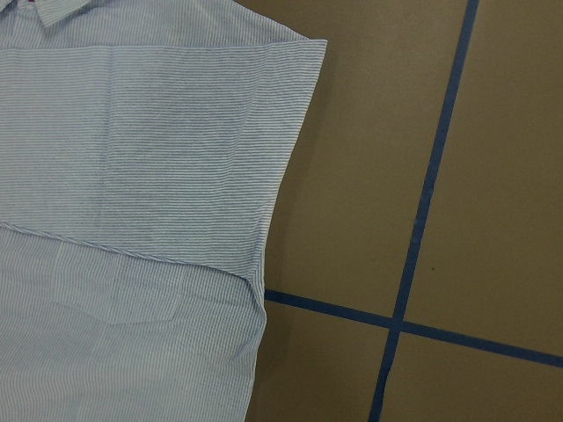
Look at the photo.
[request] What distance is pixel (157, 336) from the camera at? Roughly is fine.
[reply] roughly 14 inches
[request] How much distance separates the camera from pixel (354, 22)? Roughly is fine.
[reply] roughly 15 inches
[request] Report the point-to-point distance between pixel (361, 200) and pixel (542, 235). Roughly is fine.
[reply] roughly 7 inches
